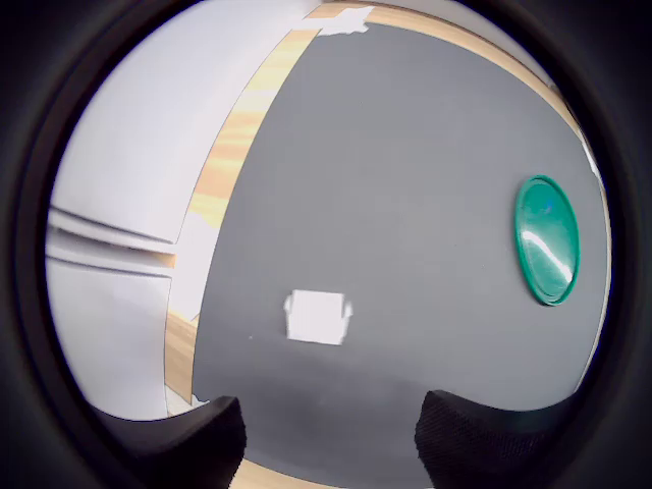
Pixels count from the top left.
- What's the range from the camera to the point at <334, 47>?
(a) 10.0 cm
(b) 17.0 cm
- b
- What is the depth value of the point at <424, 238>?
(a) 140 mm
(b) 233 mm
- a
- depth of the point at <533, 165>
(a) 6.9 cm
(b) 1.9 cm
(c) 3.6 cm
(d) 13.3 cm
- d
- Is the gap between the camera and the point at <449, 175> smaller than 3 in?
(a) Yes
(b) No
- b
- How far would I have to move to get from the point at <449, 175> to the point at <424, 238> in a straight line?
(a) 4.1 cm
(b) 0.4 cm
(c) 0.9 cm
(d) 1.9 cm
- a
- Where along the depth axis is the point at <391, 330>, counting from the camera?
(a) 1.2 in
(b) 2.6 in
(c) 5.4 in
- c
